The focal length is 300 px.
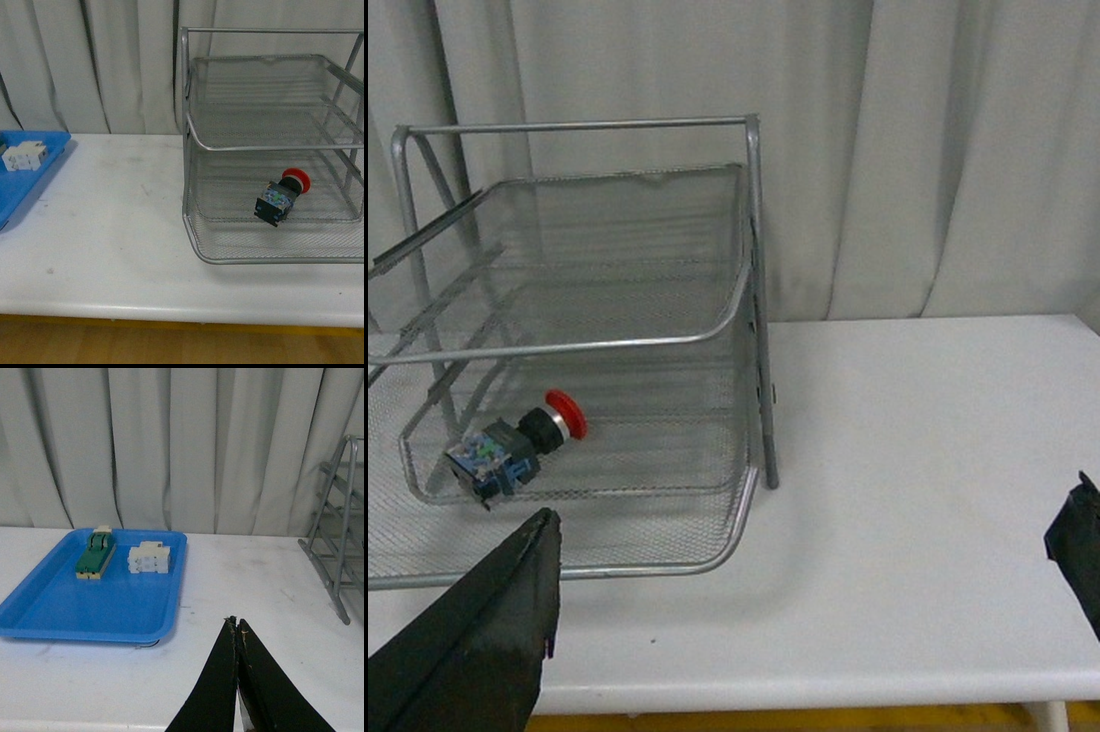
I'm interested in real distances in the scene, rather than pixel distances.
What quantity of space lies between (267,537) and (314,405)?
29.6 cm

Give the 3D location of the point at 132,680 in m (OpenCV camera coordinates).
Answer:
(-0.062, 0.165, 0.383)

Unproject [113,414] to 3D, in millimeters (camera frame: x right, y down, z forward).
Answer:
(-128, -253, 578)

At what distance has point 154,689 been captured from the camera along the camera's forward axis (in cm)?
37.1

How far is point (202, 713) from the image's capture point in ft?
0.200

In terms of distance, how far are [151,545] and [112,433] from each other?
23.3 cm

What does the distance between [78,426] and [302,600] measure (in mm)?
527

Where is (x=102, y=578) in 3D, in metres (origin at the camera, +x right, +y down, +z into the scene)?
(-0.146, 0.053, 0.572)

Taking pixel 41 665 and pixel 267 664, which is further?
pixel 41 665

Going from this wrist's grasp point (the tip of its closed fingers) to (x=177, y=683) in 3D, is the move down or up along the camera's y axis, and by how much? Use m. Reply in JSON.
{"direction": "down", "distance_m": 0.144}

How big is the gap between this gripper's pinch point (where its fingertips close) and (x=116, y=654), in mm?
356

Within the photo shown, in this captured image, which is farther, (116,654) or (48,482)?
(48,482)

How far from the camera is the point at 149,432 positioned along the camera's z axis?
590 mm

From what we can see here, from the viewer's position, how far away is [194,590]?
0.541 meters

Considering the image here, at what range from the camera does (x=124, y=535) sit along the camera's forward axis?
67.4cm

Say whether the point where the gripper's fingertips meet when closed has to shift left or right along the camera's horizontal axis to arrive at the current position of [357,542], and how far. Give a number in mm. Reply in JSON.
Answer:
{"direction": "right", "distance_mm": 253}

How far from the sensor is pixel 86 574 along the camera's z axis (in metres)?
0.559

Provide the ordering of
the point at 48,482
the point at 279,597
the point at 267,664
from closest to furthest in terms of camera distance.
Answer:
the point at 267,664 → the point at 279,597 → the point at 48,482

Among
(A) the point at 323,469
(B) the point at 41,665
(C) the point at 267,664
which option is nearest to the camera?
(C) the point at 267,664

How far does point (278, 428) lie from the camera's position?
56.8cm

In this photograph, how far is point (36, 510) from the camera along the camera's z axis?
0.712 metres

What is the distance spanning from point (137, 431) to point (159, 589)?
305mm

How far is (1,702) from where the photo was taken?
0.365 metres

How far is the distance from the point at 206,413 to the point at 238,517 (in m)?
0.238

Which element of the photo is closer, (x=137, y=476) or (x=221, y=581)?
(x=221, y=581)

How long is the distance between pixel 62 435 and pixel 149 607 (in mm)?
380

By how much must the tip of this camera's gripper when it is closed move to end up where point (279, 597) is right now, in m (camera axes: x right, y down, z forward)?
(0.156, 0.061, 0.422)
